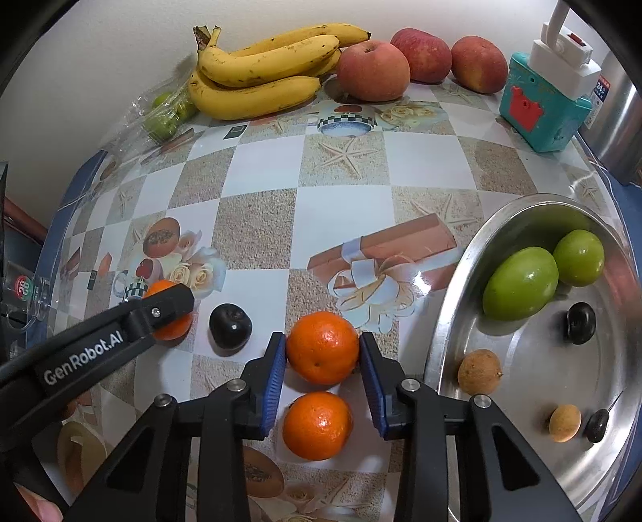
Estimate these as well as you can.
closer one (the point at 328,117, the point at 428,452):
the point at 428,452
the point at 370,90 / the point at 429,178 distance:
0.105 meters
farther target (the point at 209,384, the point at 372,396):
the point at 209,384
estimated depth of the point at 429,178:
0.154 meters
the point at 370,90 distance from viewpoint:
0.173 meters
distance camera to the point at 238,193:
0.180 meters
